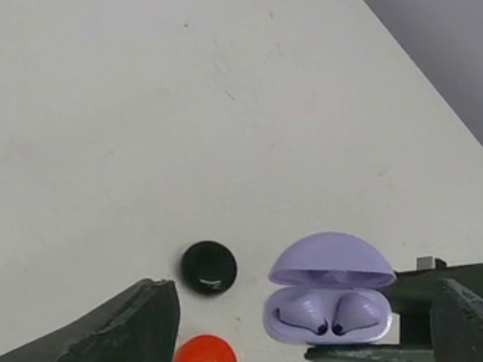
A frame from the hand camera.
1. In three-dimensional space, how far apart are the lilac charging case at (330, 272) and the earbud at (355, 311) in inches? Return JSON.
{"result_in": 0.7}
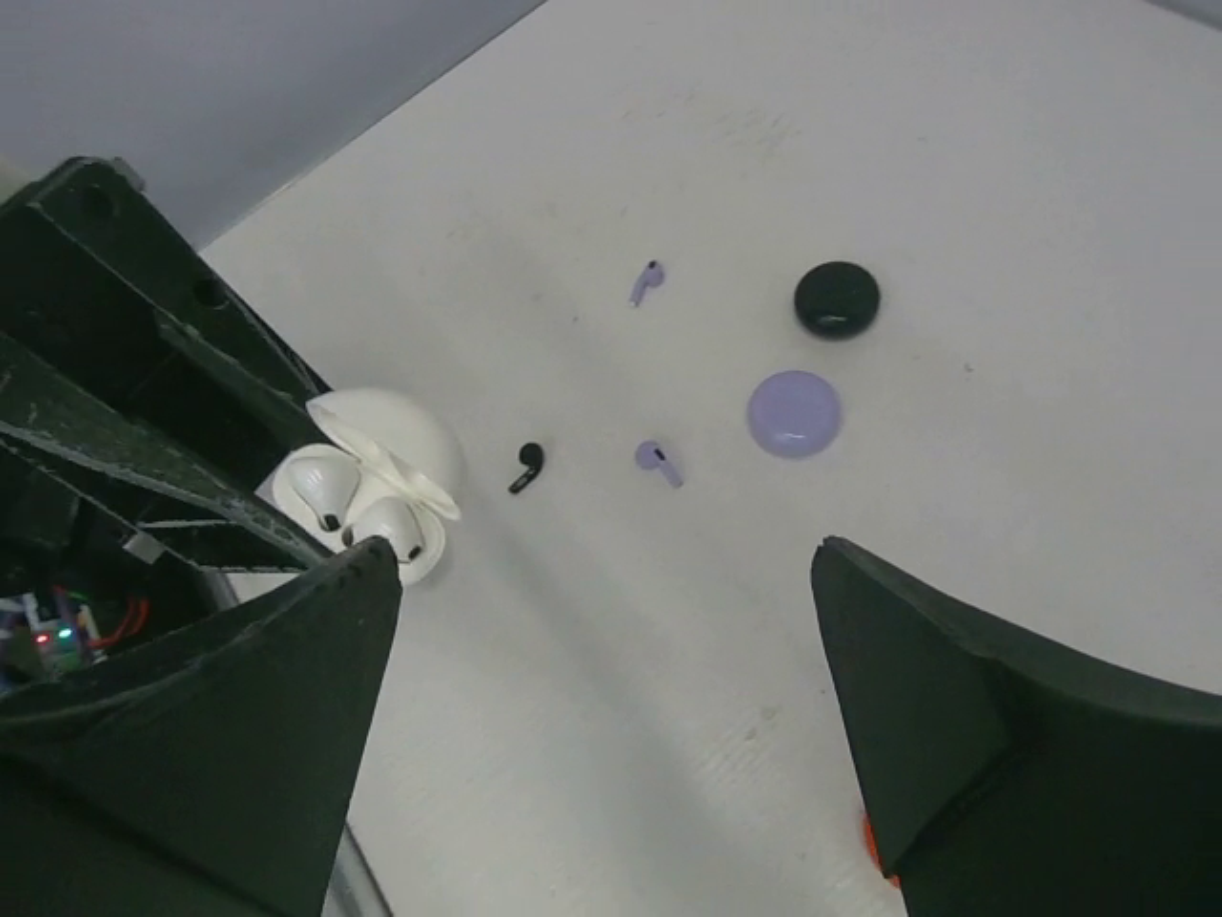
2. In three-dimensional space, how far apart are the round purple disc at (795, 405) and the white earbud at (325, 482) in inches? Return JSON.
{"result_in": 11.2}
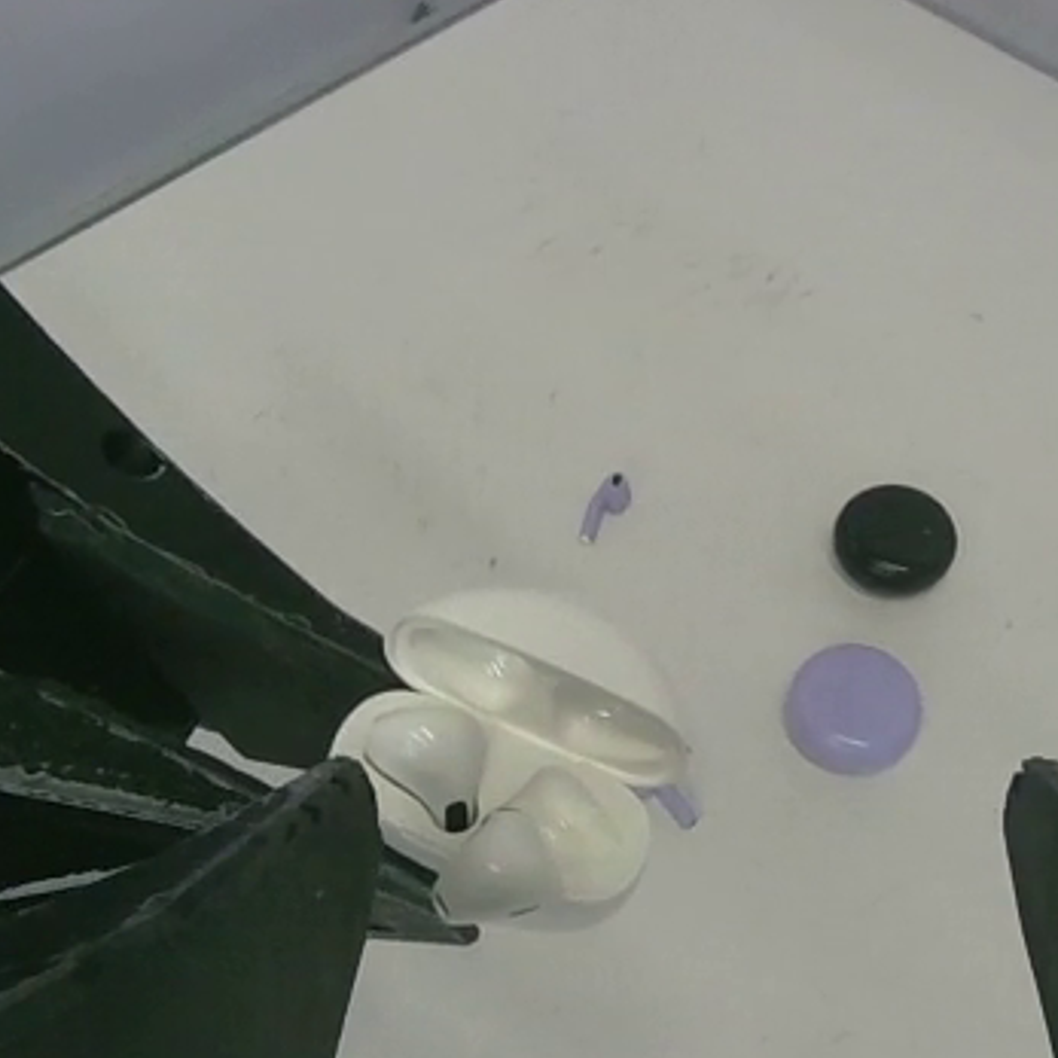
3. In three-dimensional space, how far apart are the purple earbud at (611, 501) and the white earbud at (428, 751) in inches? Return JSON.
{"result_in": 13.2}
